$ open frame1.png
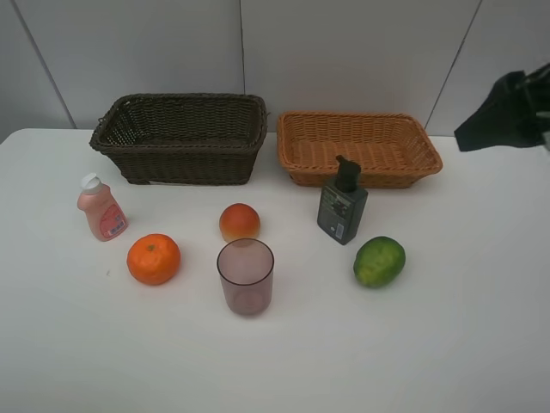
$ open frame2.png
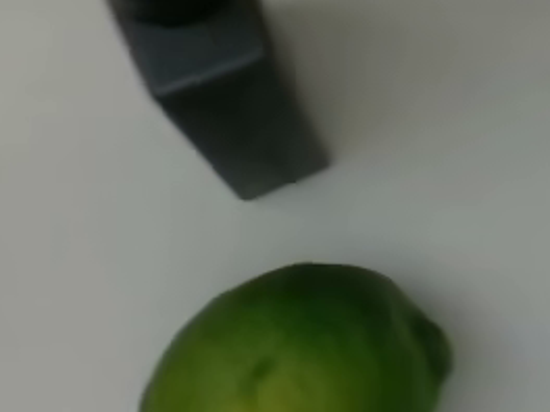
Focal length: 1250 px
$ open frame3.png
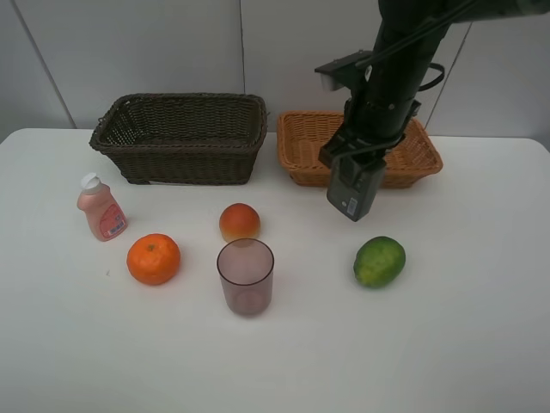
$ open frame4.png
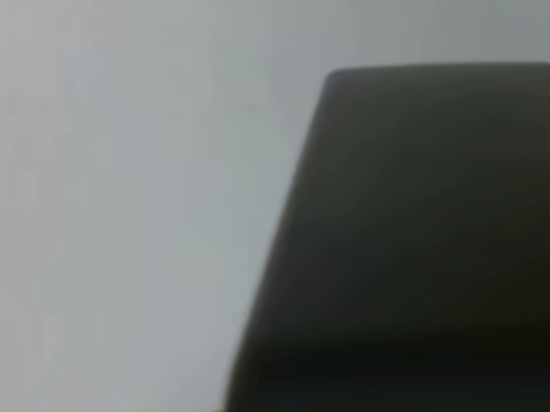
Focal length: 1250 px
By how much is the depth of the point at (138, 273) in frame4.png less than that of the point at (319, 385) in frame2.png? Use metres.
0.058 metres
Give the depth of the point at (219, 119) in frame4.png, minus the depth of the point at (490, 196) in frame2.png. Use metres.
-0.139 metres
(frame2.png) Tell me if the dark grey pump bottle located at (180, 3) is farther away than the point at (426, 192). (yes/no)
No
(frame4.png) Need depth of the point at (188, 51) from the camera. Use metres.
0.255 metres
